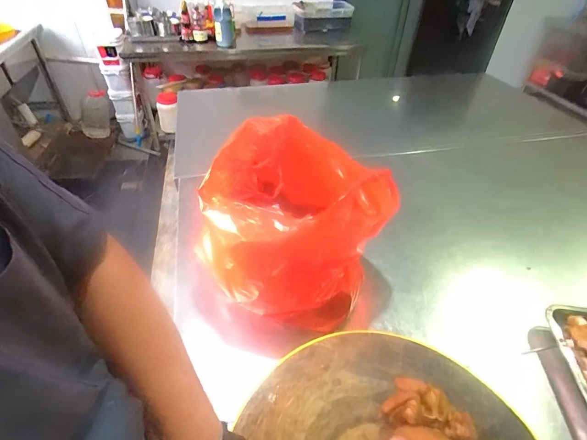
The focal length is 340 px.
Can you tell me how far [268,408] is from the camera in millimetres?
543

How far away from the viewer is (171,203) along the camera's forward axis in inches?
87.65

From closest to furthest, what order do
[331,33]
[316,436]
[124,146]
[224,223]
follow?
[316,436] < [224,223] < [331,33] < [124,146]

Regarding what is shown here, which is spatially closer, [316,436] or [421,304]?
[316,436]

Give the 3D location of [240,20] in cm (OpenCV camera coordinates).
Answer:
(-37.0, -138.4, 234.9)

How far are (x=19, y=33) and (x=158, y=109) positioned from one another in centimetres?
89.3

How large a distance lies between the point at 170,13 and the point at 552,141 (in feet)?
7.39

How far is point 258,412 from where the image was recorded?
539 mm

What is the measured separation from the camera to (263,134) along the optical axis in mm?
780

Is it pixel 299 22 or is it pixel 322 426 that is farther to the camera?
pixel 299 22

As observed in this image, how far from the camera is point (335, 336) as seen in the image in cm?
63.4

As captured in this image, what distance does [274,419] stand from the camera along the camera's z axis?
530 millimetres

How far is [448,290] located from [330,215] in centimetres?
42.9

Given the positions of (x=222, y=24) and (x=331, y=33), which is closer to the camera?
(x=222, y=24)

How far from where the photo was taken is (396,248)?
36.53 inches

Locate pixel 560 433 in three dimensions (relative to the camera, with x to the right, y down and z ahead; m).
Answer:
(0.467, 0.374, 0.594)

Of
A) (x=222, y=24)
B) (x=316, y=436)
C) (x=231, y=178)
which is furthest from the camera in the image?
(x=222, y=24)

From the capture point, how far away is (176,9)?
7.059 ft

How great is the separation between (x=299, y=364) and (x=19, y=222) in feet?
1.55

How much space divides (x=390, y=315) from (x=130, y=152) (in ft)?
8.09

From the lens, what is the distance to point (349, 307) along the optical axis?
71.5 centimetres

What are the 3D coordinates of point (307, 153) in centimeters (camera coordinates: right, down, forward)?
(3.6, -17.1, 87.1)

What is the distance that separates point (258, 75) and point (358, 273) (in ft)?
7.39
